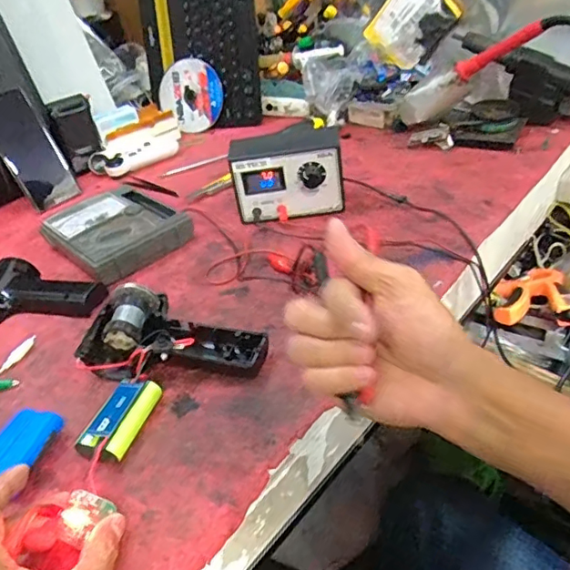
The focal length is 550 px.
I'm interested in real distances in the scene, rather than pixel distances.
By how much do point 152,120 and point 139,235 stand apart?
1.157ft

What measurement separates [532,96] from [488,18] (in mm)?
140

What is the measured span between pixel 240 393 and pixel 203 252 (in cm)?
21.7

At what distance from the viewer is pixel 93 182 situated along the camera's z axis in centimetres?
79.3

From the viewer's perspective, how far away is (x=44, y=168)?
76.2 centimetres

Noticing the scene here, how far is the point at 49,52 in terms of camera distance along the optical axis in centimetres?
81.8

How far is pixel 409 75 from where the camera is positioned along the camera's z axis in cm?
81.6

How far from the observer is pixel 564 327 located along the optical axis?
608 mm

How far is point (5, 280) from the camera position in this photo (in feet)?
1.834

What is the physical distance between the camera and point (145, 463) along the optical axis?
387mm

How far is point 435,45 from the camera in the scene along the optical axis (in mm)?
798

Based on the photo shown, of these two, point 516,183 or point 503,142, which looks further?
point 503,142

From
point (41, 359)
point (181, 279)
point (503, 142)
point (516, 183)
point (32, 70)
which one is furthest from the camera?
point (32, 70)

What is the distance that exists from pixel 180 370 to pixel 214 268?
5.80 inches

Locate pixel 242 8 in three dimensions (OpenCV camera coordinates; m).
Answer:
(-0.063, -0.412, 0.819)

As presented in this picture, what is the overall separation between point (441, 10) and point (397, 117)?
16.9cm

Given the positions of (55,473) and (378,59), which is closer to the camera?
(55,473)

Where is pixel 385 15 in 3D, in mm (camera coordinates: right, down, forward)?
(154, -413, 841)

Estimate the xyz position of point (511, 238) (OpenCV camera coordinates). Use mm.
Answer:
(303, -63, 735)

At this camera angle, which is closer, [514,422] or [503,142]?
[514,422]

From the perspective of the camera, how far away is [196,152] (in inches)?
32.12

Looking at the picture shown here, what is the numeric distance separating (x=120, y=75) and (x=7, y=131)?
11.10 inches

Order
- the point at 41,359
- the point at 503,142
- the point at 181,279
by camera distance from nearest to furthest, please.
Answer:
the point at 41,359 → the point at 181,279 → the point at 503,142
